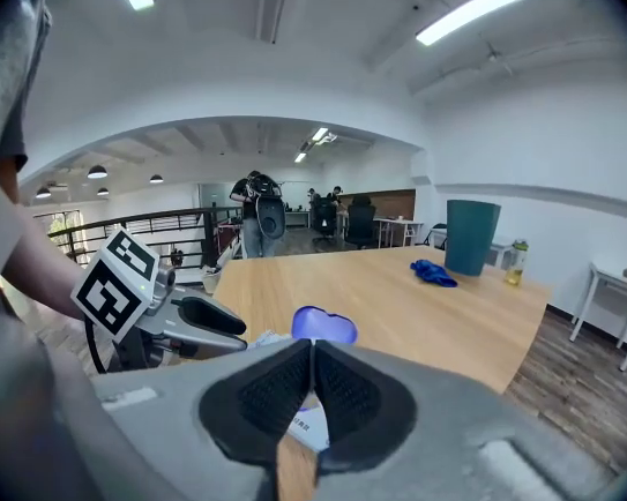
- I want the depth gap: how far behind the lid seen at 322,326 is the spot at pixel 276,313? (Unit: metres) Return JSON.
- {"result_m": 0.13}
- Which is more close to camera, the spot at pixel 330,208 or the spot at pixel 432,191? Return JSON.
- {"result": "spot at pixel 432,191"}
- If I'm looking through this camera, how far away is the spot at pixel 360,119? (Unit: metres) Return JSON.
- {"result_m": 2.11}
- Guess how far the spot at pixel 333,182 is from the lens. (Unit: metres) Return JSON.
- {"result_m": 5.21}
